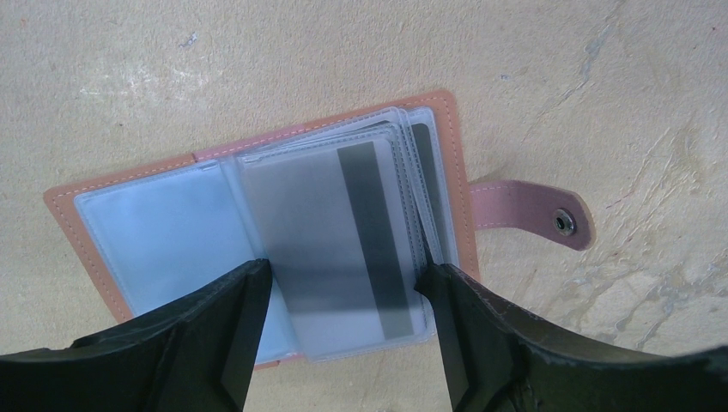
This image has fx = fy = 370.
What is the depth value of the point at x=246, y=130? 14.1cm.
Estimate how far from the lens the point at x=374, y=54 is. 13.6cm.
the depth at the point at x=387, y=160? 12.9cm.
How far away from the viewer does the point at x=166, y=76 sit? 13.2cm.
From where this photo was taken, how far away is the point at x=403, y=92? 14.2cm.
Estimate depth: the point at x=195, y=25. 12.8cm.
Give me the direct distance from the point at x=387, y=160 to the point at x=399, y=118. 1.5cm.
